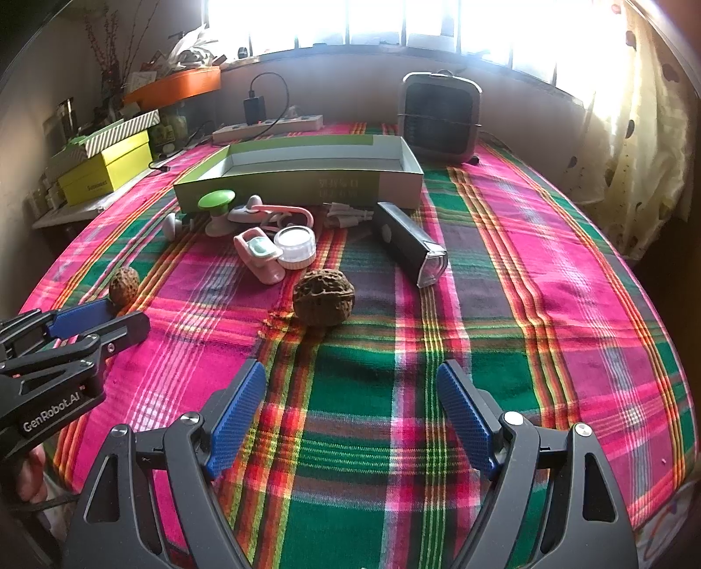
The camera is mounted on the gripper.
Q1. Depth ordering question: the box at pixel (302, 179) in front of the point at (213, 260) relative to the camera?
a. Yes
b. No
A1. b

